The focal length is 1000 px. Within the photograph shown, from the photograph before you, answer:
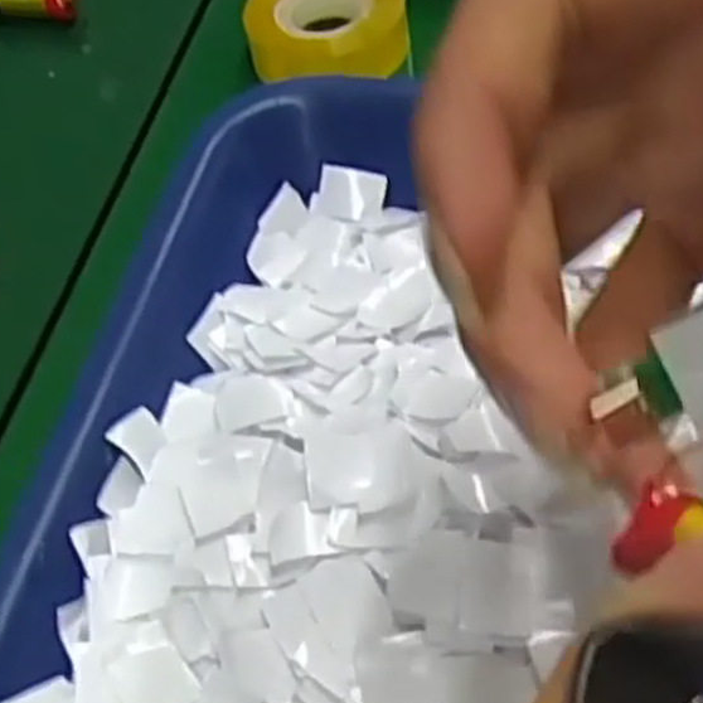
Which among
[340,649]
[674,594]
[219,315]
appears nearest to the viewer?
[674,594]

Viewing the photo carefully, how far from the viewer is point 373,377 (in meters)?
0.259

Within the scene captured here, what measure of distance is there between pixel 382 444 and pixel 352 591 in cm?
3.7

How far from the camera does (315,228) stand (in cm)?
31.2

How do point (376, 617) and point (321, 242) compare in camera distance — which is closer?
point (376, 617)

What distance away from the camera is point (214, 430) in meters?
0.256

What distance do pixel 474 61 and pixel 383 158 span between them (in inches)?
7.33

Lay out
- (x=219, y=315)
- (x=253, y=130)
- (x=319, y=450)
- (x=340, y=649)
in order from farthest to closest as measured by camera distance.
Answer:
(x=253, y=130)
(x=219, y=315)
(x=319, y=450)
(x=340, y=649)

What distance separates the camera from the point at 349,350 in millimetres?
268

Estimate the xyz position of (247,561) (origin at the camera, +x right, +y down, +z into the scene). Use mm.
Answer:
(-23, 47, 225)

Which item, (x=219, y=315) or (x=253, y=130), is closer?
(x=219, y=315)

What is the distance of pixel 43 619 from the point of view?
0.719 feet

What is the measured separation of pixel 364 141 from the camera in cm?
31.2

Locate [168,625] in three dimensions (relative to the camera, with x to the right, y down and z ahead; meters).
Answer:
(-0.041, 0.061, 0.223)

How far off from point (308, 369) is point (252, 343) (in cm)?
2.1

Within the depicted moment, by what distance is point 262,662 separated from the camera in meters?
0.212

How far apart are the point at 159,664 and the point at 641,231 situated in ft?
0.437

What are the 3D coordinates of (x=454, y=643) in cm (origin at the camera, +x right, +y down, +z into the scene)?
(2.1, 6.1, 20.6)

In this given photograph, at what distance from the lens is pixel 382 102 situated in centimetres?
30.9

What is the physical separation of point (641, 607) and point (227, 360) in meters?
0.182

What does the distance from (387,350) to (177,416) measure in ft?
0.189

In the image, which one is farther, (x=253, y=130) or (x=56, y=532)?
(x=253, y=130)

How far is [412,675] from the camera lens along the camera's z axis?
20.4cm
